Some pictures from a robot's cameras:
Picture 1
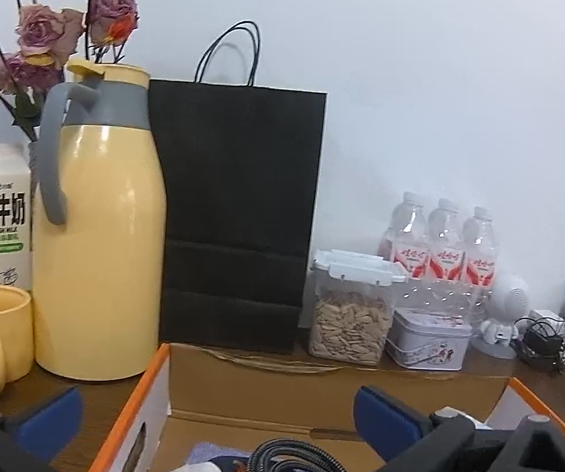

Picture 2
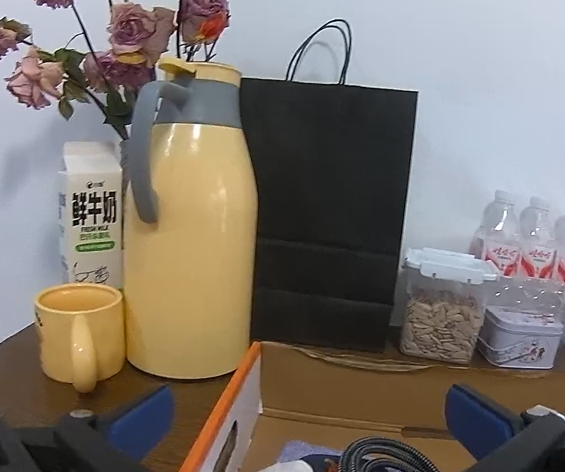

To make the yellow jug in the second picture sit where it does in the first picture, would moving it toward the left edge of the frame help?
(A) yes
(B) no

(A) yes

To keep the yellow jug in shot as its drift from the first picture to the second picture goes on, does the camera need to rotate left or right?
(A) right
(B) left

(A) right

